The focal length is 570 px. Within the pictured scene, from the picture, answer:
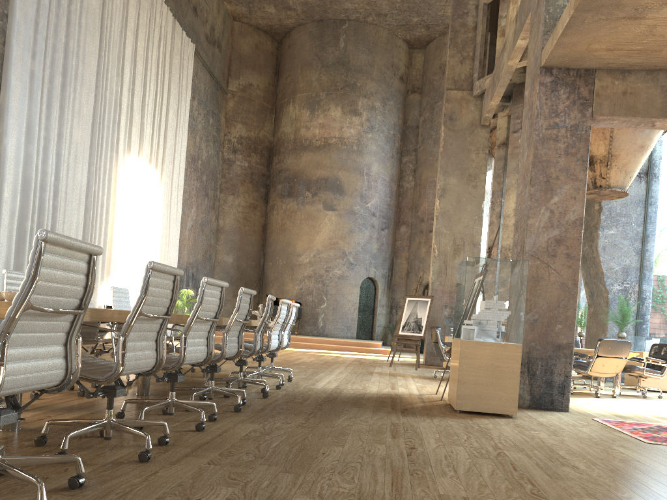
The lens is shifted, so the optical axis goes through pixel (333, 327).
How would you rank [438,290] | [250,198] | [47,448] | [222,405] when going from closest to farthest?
[47,448], [222,405], [438,290], [250,198]

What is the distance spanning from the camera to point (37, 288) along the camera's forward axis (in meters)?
2.03

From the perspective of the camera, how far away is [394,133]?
21.2 metres

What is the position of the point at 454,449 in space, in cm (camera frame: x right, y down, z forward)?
(81, 82, 383)

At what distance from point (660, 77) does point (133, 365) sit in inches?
254

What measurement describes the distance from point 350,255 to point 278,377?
14234mm

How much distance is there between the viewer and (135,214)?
1391 cm

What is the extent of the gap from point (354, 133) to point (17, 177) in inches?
514

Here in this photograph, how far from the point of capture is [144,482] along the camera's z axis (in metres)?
2.57

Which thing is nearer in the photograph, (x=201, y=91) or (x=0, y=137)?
(x=0, y=137)

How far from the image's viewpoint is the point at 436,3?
18.8m

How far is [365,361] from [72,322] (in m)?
11.2

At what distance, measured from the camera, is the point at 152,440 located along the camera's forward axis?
3.42 m

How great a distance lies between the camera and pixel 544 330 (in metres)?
6.43

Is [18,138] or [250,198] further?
[250,198]

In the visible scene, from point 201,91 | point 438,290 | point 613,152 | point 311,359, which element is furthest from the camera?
point 201,91

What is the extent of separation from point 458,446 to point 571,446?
97cm

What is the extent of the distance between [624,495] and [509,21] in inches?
418

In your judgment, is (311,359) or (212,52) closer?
(311,359)

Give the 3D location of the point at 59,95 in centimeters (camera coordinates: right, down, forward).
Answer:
(-507, -429, 1059)

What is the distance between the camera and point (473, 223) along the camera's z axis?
43.8 feet

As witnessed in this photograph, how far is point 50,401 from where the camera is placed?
4.51 metres

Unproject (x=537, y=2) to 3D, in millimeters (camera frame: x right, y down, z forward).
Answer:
(2427, -3857, 6803)
